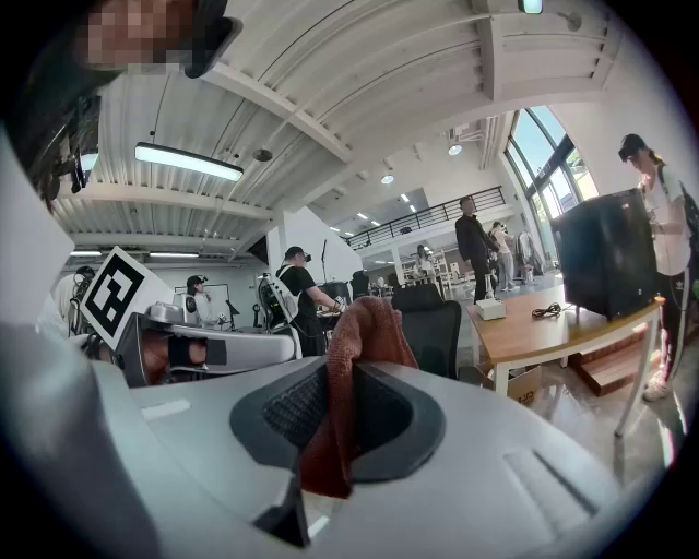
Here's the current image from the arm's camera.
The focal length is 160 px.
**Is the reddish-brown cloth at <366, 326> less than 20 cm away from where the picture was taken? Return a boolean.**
true

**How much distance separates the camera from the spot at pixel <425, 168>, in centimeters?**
536.6

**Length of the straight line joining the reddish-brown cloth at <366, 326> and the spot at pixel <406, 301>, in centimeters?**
107.4

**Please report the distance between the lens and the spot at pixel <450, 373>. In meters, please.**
0.724

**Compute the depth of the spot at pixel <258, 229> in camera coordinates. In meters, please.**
3.203

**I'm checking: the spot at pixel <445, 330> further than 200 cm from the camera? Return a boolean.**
false

